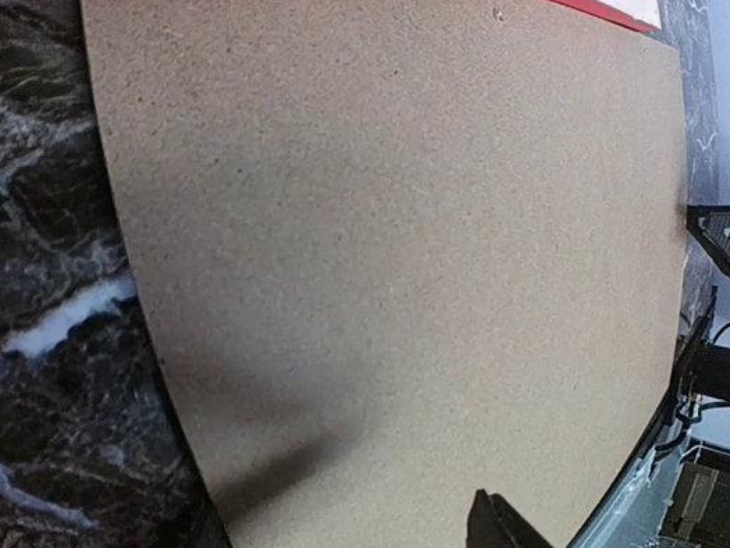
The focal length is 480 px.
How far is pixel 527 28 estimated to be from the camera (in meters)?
0.14

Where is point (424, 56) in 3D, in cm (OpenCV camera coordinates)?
(1.6, -5.6, 11.4)

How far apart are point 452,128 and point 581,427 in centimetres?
18.3

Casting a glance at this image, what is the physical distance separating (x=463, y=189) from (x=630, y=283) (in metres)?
0.17

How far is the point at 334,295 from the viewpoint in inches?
4.19

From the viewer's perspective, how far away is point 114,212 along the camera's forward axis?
0.07m

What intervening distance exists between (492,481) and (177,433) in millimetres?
131

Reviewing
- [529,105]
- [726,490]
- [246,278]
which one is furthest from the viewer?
[726,490]

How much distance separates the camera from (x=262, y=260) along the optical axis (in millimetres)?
94

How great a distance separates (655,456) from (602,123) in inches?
16.17

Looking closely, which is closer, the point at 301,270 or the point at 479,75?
the point at 301,270

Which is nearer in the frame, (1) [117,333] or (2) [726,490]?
(1) [117,333]

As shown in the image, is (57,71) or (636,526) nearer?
(57,71)

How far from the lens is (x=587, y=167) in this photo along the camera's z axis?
187 mm

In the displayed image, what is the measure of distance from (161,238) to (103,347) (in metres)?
0.02

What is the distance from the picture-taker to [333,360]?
10.9 centimetres

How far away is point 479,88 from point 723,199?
64.6cm

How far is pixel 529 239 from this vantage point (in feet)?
0.52

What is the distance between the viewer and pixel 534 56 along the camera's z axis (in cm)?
15.0

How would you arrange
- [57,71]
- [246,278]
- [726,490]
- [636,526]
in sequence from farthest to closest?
[726,490] > [636,526] > [246,278] > [57,71]

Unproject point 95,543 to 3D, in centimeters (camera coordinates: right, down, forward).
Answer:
(-5.4, 5.6, 7.6)

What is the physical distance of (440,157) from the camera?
0.404 ft

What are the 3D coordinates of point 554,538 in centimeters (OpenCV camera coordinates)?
(11.5, 15.7, 24.0)
